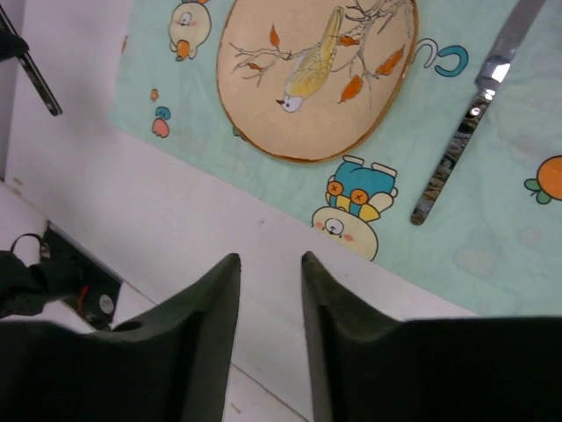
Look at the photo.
(1) Tell me if the tool tip is pointed at the plate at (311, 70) with no more than 1 inch of miss. Return a boolean.
Solution: False
(2) How far forward, along the gripper's axis, is the knife at (498, 61) from the tips of the jaws?
Solution: 7.2 inches.
(3) How far must the fingertips go to be at the placemat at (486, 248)?
Solution: 8.8 inches.
(4) From the tips of the fingers, how far forward along the approach axis is the plate?
Solution: 9.4 inches.
